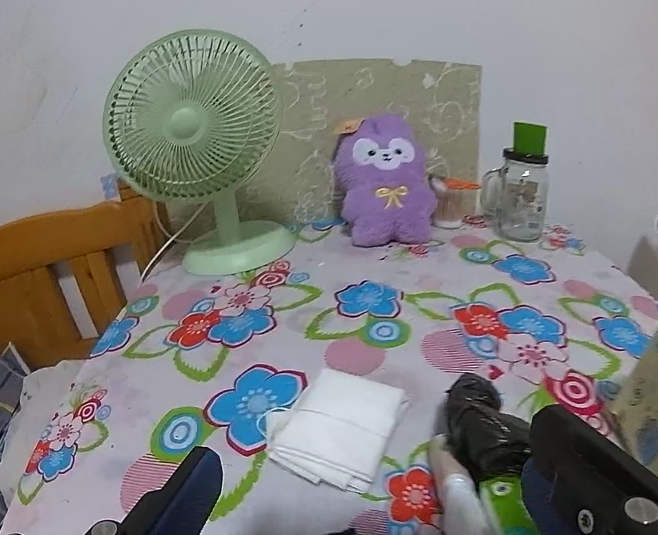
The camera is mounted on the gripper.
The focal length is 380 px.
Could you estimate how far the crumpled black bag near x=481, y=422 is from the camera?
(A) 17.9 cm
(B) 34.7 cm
A
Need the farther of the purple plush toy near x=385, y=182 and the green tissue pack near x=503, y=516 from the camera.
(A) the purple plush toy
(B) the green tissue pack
A
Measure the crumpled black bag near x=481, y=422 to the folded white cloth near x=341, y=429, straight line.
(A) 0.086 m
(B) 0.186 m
A
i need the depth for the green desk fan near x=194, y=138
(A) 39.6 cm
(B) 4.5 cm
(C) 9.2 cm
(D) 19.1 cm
A
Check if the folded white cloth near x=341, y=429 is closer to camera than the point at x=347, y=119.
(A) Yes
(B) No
A
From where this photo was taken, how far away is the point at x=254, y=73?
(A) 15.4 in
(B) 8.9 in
A
